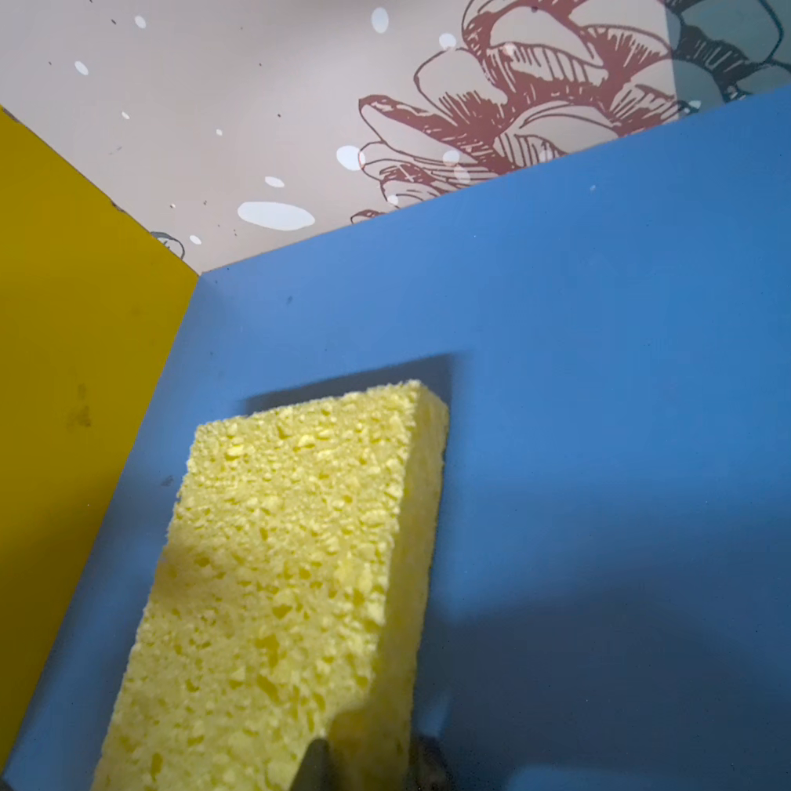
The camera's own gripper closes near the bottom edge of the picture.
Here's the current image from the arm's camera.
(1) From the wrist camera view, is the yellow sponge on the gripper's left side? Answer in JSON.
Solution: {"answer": true}
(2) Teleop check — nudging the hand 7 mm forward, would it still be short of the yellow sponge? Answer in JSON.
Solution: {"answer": true}
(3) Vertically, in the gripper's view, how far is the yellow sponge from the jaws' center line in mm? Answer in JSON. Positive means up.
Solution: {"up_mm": 7}
